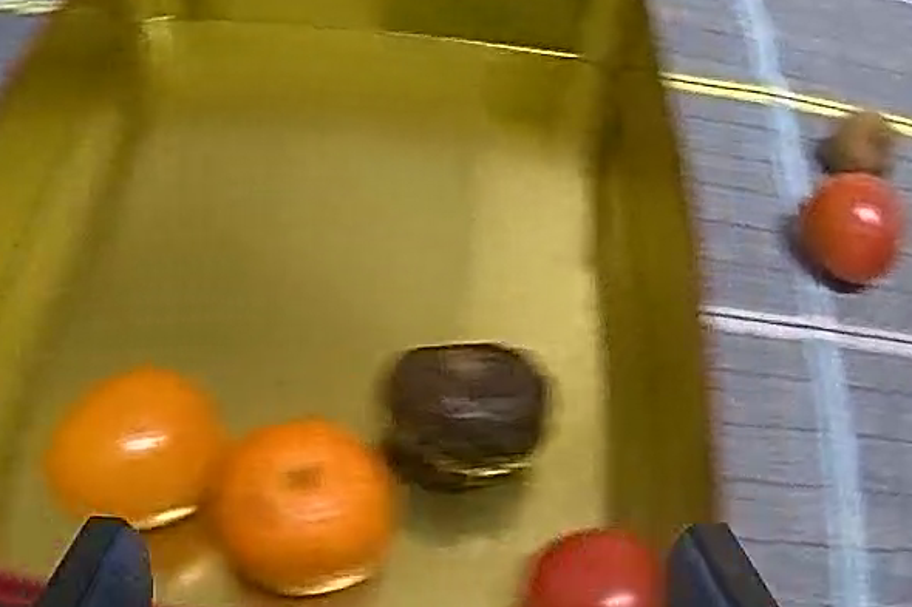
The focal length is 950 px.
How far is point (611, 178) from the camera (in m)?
0.294
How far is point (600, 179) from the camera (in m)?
0.295
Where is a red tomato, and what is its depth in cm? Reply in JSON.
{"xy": [849, 232], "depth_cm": 25.6}
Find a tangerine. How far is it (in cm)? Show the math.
Location: (300, 504)
Edge pixels: (212, 528), (393, 487)
Size in the image = √((393 - 212)² + (528 - 487)²) = 186 px
Real size ≈ 3.8 cm
Depth = focal length × real size / size in the image = 950 × 3.8 / 186 = 19.4 cm
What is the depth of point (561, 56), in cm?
33.1
